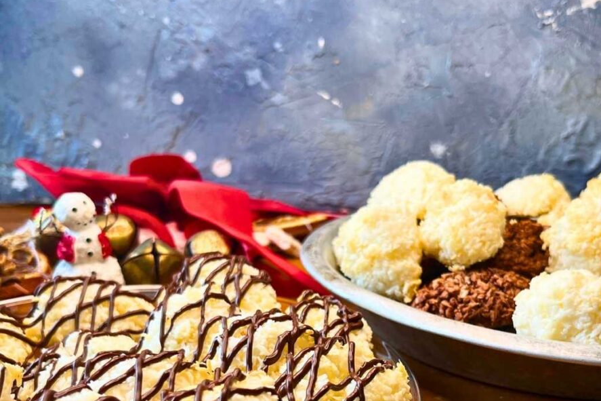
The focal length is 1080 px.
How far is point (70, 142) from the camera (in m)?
0.683
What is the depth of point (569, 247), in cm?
47.1
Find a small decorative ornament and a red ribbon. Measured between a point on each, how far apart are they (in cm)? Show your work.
Small decorative ornament: pixel (83, 240), depth ≈ 49.4 cm
Red ribbon: pixel (181, 206), depth ≈ 61.1 cm
Difference across the image ≈ 3.9 cm
Depth difference = 61.1 - 49.4 = 11.7 cm
Total distance = sqrt(difference across the image^2 + depth difference^2) = sqrt(3.9^2 + 11.7^2) = 12.3 cm
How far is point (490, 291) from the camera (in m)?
0.457
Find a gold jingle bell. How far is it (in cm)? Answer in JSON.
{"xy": [151, 263], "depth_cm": 52.4}
